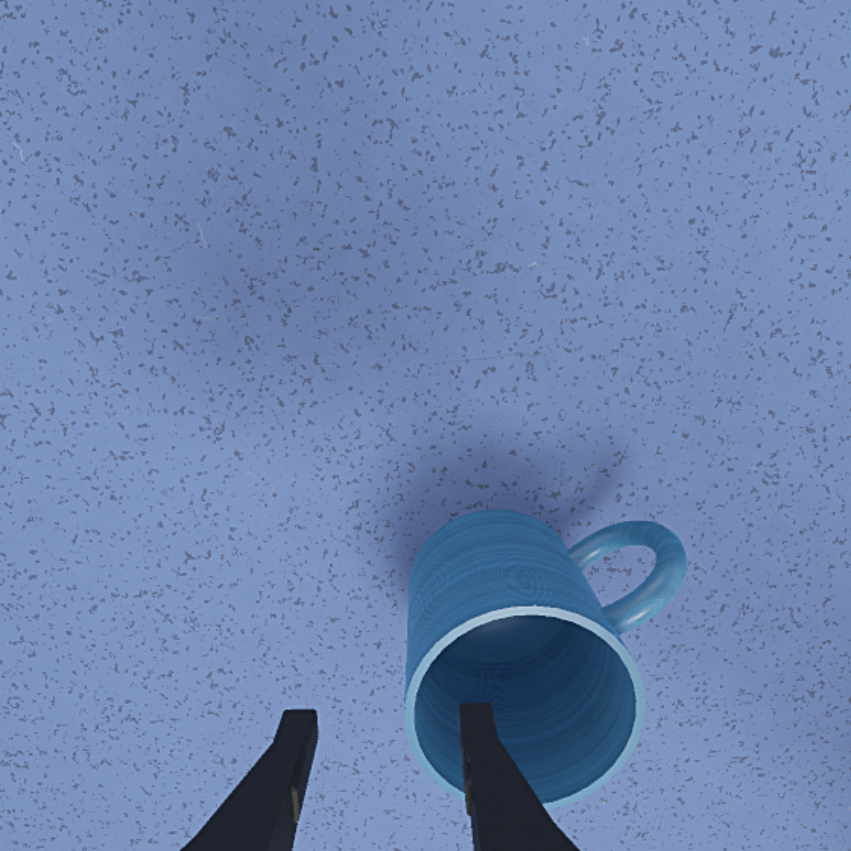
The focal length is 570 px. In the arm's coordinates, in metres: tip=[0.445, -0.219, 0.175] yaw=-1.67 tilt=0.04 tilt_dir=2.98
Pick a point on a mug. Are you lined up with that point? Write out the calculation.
Mug: pixel (529, 660)
Where the gripper would land: (402, 517)
Gap right in the image ~ 0.056 m
Gap up in the image ~ -0.069 m
Image right, in the arm's axes = (cos(yaw), sin(yaw)) = (cos(-1.67), sin(-1.67)) = (-0.099, -0.995)
Image up, in the arm's axes = (-sin(yaw), cos(yaw)) = (0.995, -0.099)
Move = gap right * image right + gap up * image up = 0.056 * (-0.099, -0.995) + (-0.069) * (0.995, -0.099) = (-0.074, -0.049) m
Target = tip + move = (0.445, -0.219) + (-0.074, -0.049) = (0.371, -0.268) m
Length of the move = sqrt((-0.074)**2 + (-0.049)**2) = 0.089 m
Lined up (within 0.02 m)? 0.089 >= 0.02, so no
